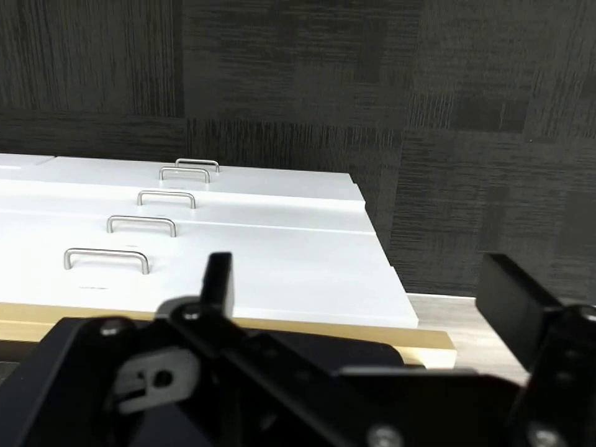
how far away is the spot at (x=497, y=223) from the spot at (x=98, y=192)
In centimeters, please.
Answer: about 116.1 cm
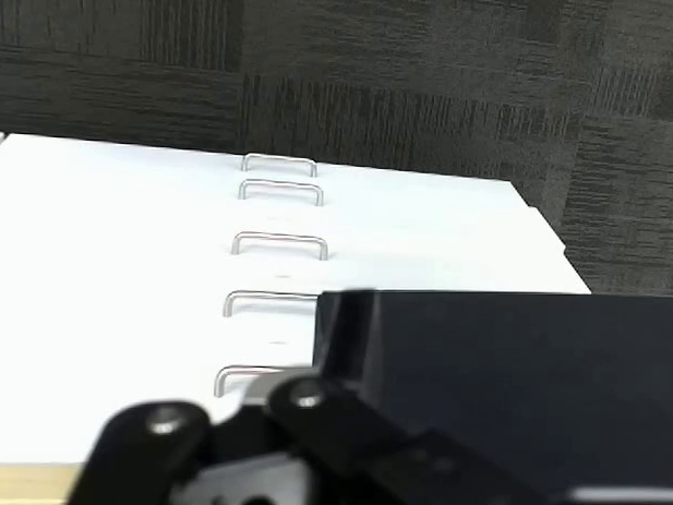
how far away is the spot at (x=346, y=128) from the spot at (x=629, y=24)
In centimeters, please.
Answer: about 55.1 cm
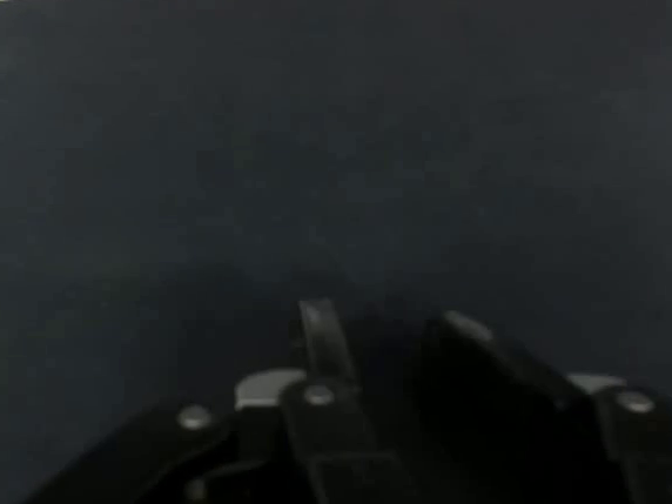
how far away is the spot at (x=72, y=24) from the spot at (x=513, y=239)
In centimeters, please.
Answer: about 15.4 cm
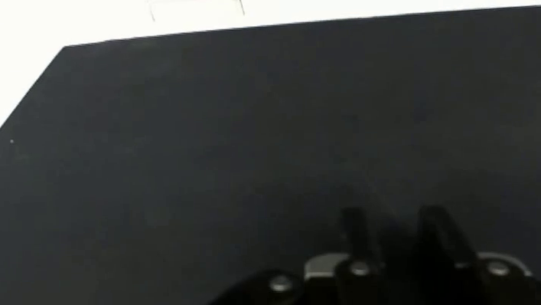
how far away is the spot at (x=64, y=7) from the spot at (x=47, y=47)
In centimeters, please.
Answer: about 10.4 cm
